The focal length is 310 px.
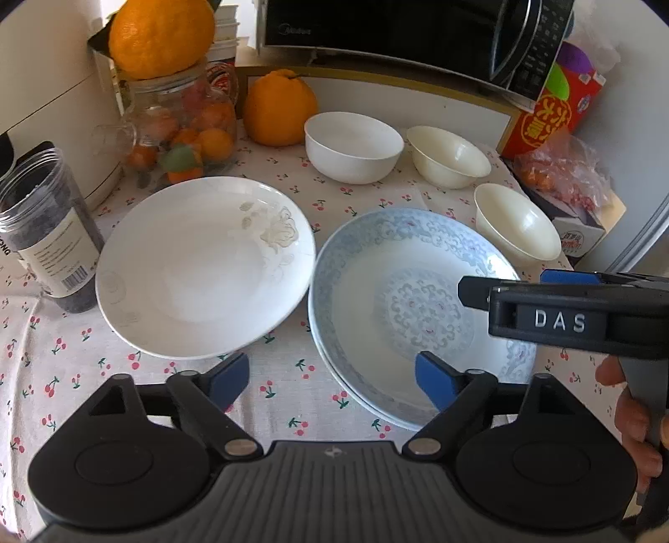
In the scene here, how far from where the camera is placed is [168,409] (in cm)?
8.2

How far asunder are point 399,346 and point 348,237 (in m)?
0.089

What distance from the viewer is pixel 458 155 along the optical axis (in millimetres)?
370

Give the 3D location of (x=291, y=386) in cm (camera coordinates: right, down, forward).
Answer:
(-2.6, 6.7, 19.4)

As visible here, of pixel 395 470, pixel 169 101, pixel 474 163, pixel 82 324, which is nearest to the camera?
pixel 395 470

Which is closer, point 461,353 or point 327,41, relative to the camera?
point 461,353

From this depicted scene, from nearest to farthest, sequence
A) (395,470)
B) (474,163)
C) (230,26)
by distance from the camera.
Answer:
(395,470)
(230,26)
(474,163)

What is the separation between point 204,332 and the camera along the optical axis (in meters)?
0.203

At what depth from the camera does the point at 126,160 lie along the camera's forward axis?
250 millimetres

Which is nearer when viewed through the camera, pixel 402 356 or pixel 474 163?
pixel 402 356

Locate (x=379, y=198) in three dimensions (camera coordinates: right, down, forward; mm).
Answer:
(51, -90, 319)

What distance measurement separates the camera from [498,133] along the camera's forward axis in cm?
47.7

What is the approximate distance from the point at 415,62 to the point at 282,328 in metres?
0.381

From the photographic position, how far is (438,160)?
378 millimetres

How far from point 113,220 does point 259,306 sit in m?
0.188

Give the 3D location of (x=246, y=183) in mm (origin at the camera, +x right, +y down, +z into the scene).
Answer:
(-75, -88, 259)

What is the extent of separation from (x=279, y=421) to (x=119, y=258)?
6.81 inches

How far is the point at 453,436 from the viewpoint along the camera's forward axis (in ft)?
0.205

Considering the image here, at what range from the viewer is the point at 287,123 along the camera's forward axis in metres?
0.315

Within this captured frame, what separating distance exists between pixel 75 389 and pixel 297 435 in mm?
167

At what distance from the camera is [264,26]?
0.269 m

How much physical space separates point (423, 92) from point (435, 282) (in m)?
0.342

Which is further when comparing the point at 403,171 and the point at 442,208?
the point at 403,171
